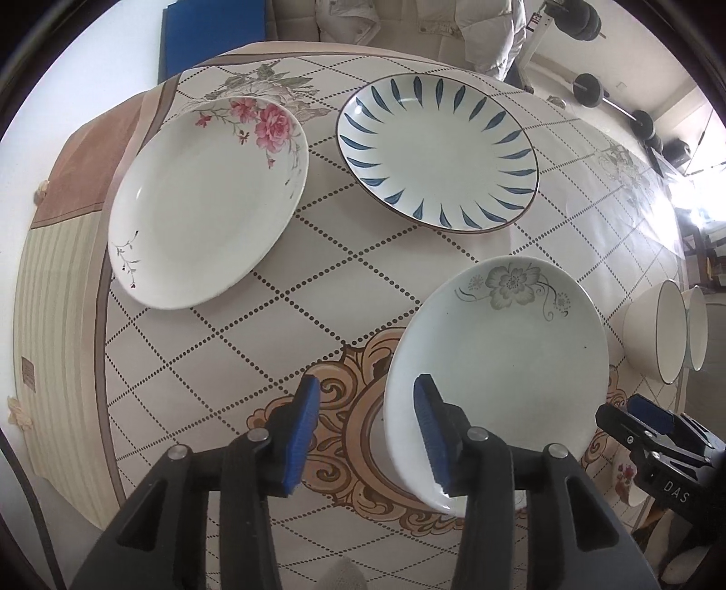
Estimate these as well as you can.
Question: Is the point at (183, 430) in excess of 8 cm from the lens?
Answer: Yep

